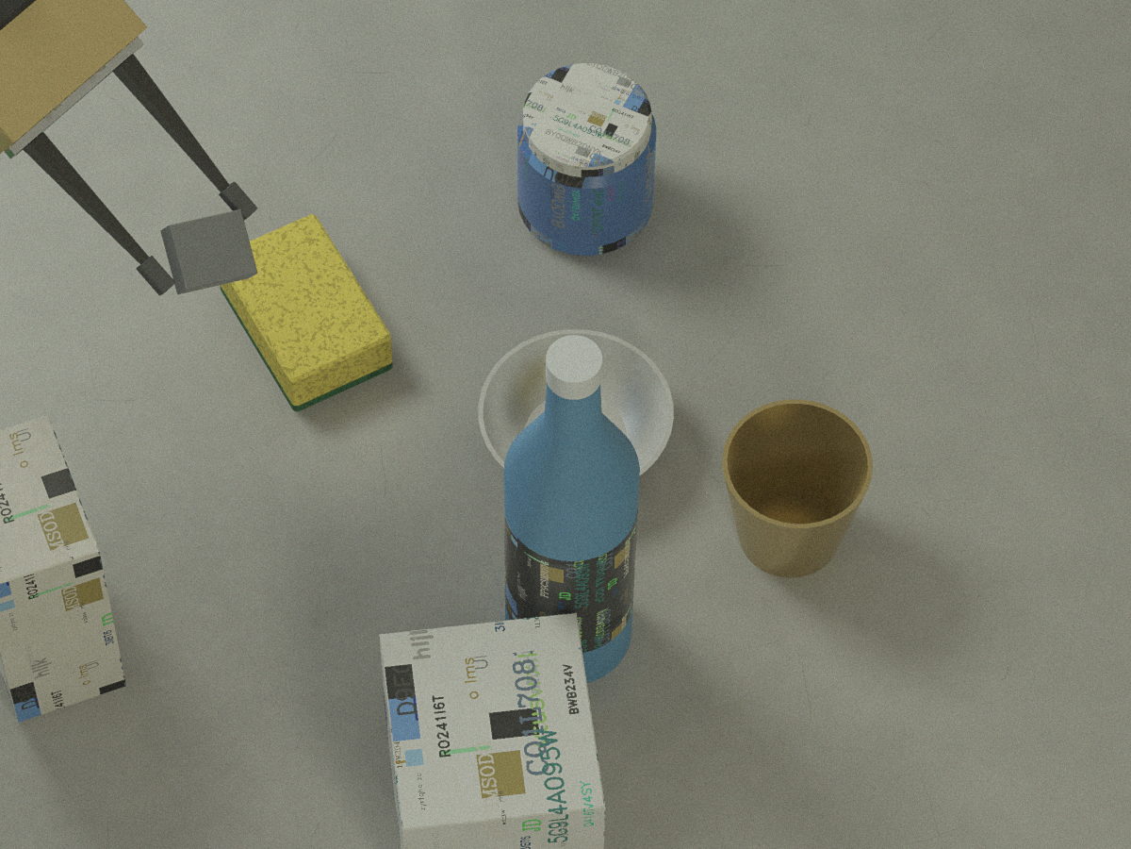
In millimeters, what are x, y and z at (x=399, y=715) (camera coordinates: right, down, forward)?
(-94, 163, 2068)

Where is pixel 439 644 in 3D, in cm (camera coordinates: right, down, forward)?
(-7.2, 12.5, 209.1)

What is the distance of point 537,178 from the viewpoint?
2.295 meters

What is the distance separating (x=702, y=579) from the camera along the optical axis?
2229mm

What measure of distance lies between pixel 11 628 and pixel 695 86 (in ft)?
2.051

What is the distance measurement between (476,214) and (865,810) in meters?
0.482

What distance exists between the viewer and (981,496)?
7.418 ft

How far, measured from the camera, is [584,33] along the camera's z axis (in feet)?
8.025

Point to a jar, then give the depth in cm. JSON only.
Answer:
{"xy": [586, 159], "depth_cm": 226.9}

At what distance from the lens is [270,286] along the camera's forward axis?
229.3 cm

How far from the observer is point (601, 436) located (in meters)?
2.007

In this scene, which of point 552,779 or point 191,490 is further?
point 191,490

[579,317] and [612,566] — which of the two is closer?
[612,566]

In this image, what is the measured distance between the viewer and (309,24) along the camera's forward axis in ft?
8.031

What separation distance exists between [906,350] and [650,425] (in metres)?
0.176

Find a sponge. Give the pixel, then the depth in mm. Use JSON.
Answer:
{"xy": [309, 315], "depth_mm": 2282}

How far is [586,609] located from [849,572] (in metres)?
0.201

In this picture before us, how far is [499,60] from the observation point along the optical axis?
7.984 ft
